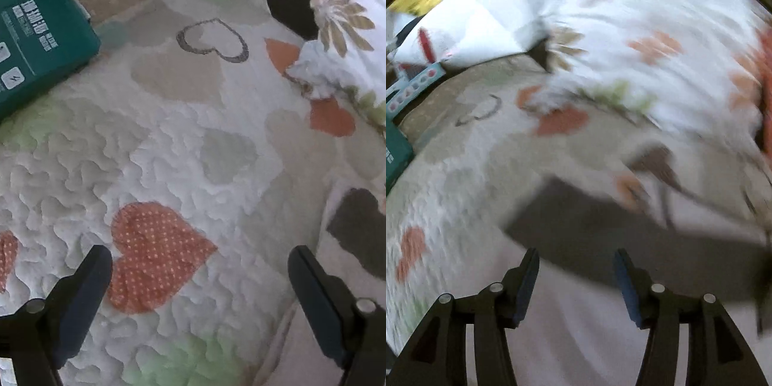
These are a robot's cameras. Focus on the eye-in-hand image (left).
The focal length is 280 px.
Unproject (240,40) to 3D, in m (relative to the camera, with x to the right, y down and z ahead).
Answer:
(0.073, -0.233, 0.376)

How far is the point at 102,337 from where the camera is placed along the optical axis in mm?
174

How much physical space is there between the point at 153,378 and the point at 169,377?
0.011 meters

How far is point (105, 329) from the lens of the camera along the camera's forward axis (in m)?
0.178

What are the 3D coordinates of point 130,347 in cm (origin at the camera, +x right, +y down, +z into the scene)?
(-4.5, 11.3, 17.6)

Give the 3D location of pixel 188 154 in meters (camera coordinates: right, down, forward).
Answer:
(-0.004, -0.037, 0.264)

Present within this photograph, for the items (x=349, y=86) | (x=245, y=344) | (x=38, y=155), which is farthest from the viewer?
(x=349, y=86)

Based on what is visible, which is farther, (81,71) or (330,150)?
(330,150)

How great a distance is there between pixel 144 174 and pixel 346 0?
0.422 meters

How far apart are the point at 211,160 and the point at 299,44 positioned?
33.3 centimetres

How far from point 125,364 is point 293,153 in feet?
0.887

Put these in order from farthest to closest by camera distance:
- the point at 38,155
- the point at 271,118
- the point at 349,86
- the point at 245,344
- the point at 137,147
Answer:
the point at 349,86
the point at 271,118
the point at 137,147
the point at 38,155
the point at 245,344

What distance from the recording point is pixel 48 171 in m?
0.215

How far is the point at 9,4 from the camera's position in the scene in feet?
0.636

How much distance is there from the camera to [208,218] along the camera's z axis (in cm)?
24.0

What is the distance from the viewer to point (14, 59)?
20.9cm

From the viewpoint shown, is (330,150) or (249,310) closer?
(249,310)

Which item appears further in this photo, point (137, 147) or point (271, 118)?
point (271, 118)

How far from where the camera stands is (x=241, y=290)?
21.8cm

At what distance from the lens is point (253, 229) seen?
0.809ft

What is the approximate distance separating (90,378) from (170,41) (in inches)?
15.07

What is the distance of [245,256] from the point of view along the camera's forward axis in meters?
0.233

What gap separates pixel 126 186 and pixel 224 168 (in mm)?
95
